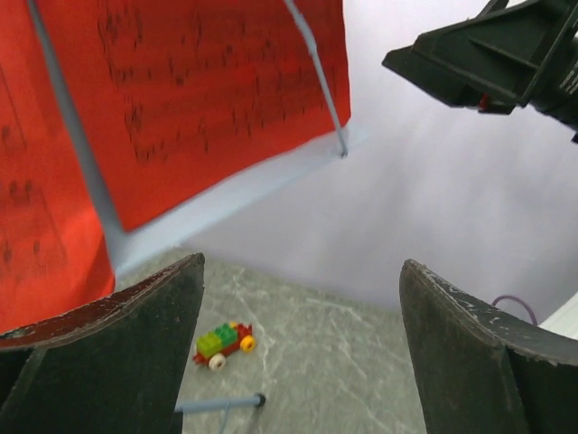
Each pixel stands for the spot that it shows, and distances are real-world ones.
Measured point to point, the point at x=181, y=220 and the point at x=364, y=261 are 68 centimeters apart.
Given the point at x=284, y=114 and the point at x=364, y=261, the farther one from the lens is the point at x=364, y=261.
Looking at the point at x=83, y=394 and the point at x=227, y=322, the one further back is the point at x=227, y=322.
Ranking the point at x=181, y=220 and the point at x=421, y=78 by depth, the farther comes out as the point at x=421, y=78.
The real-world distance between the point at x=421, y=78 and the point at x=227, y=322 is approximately 60 centimeters.
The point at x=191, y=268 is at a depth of 14 centimeters.
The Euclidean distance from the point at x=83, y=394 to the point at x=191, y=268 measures 6 centimeters.
